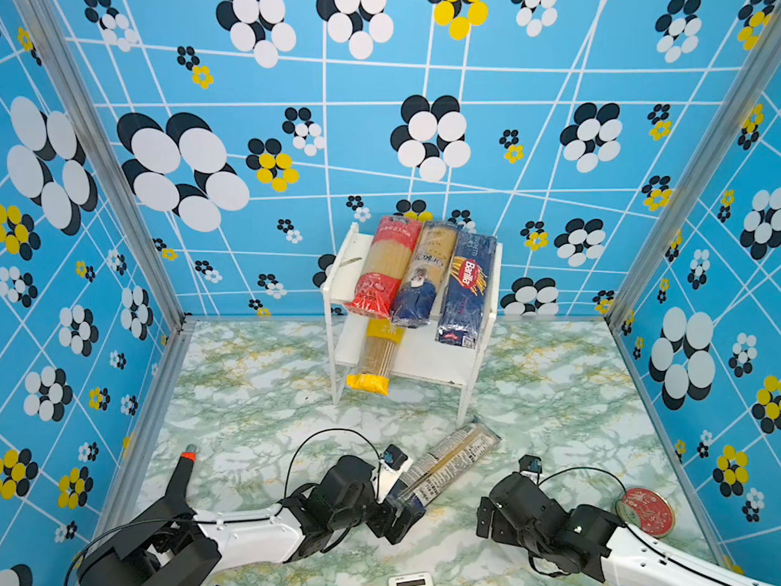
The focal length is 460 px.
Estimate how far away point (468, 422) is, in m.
1.006
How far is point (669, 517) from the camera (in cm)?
84.5
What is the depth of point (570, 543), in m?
0.576
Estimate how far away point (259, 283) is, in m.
1.188
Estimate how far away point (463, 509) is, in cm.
90.0
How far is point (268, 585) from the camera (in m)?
0.816
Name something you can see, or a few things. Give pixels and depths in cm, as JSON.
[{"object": "blue clear spaghetti bag", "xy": [428, 264], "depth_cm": 80.8}, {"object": "yellow pasta bag", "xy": [384, 339], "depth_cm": 92.5}, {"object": "blue Barilla pasta box", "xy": [471, 266], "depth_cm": 78.9}, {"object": "red spaghetti bag", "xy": [375, 293], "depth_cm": 74.1}, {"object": "white two-tier shelf", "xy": [415, 358], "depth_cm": 92.4}]
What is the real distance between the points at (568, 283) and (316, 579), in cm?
91.9
